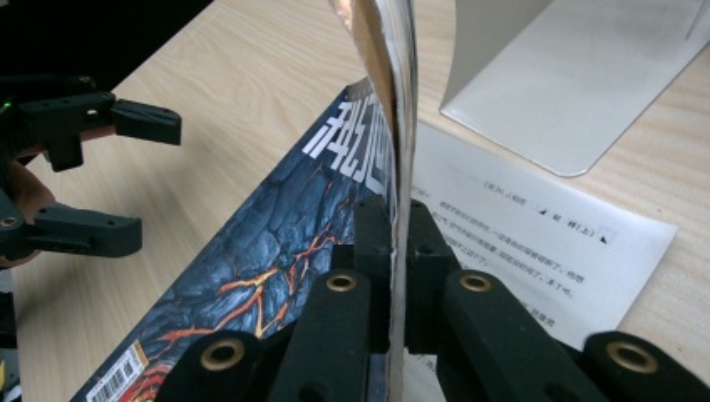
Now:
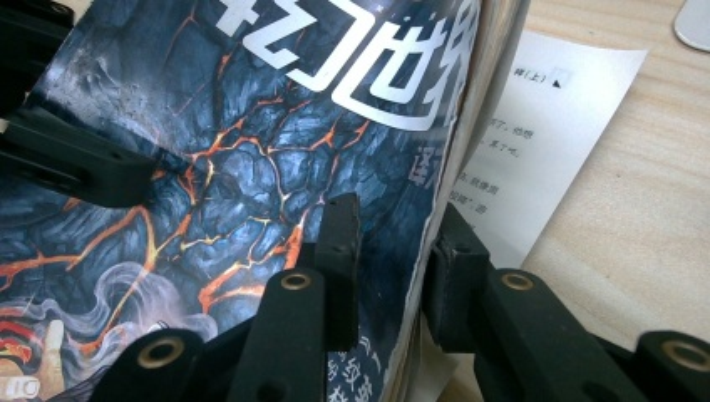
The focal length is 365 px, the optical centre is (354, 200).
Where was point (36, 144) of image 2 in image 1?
moved
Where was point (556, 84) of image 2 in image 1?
[603, 240]
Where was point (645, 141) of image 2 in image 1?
[678, 300]
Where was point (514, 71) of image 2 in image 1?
[568, 222]
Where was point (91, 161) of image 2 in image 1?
moved
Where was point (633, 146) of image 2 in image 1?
[667, 303]
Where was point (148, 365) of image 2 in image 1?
on the gripper
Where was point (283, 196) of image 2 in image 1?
hidden
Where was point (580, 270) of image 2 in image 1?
out of view
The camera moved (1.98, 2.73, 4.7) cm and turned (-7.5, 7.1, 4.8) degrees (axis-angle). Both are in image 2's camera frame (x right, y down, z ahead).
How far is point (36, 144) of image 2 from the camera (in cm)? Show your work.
In image 1: it moved, so can't triangulate
Estimated depth: about 11.5 cm
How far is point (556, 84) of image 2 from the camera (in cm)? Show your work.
In image 1: (603, 240)
Lens distortion: small
Corrected for the turn = (603, 240) rotated by (7.5, -7.1, -4.8) degrees = (542, 173)
Disparity in y = 173 - 84 = 89 px
Pixels from centre = 173 - 200 = -27 px
Depth = (focal length * move down - pixels from centre * move ahead) / disparity = (365 * 2.73 - (-27) * 4.7) / 89 = (996.45 - (-126.9)) / 89 = 1123.35 / 89 = 12.6 cm
